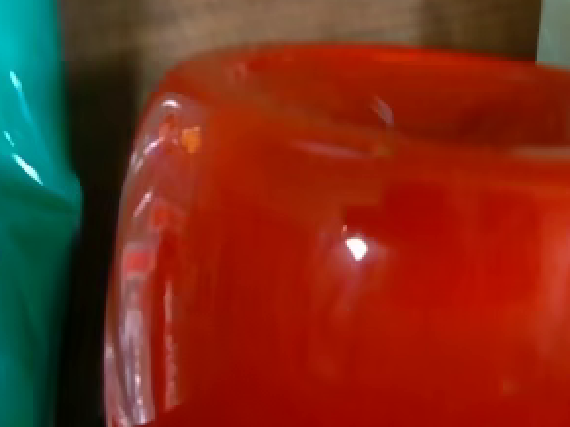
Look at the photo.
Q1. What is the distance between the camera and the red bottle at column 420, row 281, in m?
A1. 0.051 meters.

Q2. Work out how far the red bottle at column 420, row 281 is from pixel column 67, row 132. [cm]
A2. 6.2 centimeters.

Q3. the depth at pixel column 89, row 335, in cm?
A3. 10.5 centimeters.

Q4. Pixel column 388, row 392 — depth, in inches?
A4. 2.1 inches.

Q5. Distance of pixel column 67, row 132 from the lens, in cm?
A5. 9.4 centimeters.

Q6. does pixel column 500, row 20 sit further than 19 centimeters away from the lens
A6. No.

